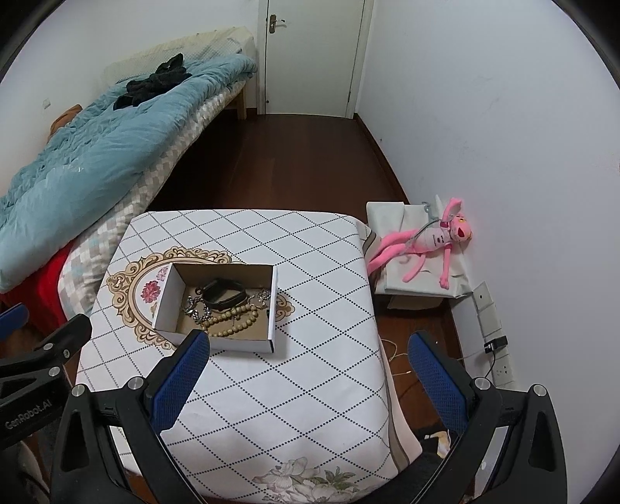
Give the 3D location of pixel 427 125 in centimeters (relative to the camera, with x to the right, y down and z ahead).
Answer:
(57.2, -65.9, 89.8)

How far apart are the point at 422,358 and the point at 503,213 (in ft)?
2.434

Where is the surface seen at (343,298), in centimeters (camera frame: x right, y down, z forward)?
(6.3, 6.3, 42.6)

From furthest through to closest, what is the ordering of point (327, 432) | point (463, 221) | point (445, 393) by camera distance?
point (463, 221), point (327, 432), point (445, 393)

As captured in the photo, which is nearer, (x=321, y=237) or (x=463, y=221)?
(x=321, y=237)

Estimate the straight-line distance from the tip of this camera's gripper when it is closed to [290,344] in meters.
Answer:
0.261

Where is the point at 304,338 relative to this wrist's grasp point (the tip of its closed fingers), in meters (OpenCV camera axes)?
(-0.007, 0.086, 0.248)

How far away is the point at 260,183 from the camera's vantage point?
4.348 feet

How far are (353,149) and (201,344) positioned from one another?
1857 mm

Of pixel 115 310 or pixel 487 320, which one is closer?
pixel 115 310

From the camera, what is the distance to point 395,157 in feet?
4.378

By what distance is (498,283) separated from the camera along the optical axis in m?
0.580

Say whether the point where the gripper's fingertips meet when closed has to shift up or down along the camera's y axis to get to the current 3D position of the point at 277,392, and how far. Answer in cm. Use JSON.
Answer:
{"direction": "down", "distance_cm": 15.9}

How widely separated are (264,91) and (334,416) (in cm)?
241.7

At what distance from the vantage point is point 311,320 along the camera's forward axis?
397 mm

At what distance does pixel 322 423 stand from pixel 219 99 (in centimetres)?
157.0

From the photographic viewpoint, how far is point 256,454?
0.260 metres

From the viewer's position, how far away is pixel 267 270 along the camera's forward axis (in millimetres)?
379

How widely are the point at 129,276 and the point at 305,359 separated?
15.85 inches

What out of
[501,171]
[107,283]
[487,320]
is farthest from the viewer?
[487,320]

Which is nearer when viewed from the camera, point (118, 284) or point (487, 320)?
point (118, 284)

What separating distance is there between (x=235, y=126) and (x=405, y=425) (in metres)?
2.258

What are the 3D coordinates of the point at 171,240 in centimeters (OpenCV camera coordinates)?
(-30.6, -5.0, 47.1)

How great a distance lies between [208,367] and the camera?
33.2 cm

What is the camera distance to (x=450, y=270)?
30.25 inches

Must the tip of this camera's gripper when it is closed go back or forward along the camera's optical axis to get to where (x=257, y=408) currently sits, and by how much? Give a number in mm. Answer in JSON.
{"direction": "forward", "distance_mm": 175}

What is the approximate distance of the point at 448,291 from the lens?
0.748m
